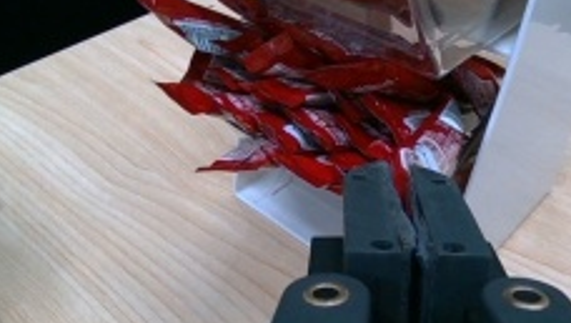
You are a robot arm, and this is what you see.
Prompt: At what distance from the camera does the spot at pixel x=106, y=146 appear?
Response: 37.3 centimeters.

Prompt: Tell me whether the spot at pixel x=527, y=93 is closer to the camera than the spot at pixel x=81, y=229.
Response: Yes.

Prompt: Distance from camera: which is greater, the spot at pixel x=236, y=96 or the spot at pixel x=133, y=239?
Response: The spot at pixel x=133, y=239.

